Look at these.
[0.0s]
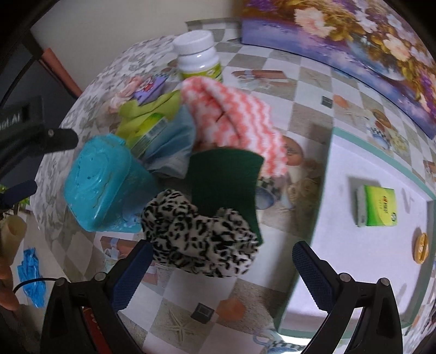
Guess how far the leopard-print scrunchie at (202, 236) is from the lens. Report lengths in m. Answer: 0.103
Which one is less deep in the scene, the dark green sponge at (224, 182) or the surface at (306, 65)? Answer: dark green sponge at (224, 182)
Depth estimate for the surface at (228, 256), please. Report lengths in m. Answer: 0.103
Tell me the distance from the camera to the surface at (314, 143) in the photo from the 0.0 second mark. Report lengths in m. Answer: 0.186
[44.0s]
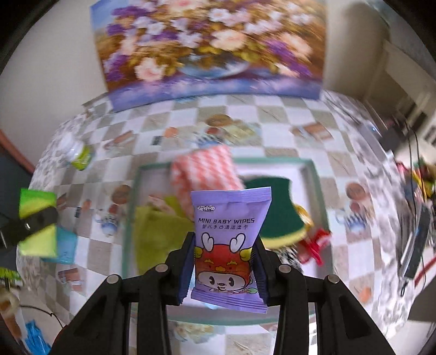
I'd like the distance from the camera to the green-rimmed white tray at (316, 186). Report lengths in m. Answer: 0.234
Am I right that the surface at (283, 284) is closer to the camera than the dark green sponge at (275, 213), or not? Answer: Yes
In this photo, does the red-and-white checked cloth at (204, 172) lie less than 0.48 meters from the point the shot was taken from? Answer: Yes
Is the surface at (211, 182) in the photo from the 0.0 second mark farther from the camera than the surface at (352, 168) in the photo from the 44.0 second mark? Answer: No
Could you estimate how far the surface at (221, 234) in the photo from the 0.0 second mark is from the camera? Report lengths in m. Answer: 0.107
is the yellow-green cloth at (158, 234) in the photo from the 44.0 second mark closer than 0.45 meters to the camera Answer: Yes
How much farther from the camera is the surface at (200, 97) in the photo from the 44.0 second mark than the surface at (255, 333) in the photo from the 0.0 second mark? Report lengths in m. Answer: 0.239
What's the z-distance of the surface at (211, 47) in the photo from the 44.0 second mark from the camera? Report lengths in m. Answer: 0.277
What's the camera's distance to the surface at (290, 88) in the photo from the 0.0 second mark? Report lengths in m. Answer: 0.217
